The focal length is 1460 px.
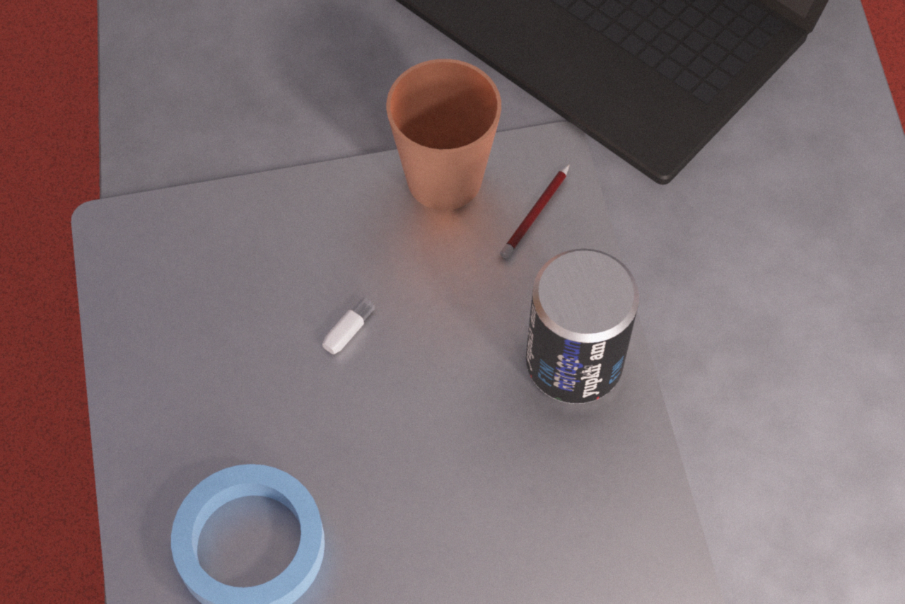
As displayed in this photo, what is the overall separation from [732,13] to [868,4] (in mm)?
1120

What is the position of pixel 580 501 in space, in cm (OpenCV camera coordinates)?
(9.3, 14.4, 105.3)

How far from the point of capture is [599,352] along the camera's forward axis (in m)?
1.012

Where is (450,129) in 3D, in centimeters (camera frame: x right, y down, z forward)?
(-0.2, -13.9, 117.6)

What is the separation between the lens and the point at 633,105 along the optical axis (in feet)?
3.962

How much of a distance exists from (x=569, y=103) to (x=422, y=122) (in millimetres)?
131

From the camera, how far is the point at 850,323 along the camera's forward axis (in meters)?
1.125

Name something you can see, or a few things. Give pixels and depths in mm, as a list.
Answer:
- can (580,324): 997 mm

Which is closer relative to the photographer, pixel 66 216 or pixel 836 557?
pixel 836 557

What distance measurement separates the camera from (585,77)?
1221 mm

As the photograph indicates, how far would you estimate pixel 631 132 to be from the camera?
1.195m

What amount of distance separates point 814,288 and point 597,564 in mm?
287

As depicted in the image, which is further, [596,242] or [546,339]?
[596,242]

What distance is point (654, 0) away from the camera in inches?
49.58

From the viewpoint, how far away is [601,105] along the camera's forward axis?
3.962ft

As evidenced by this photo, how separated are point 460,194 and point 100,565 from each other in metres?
0.928

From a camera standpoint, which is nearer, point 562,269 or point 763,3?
point 562,269

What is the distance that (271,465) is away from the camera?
106.7 cm
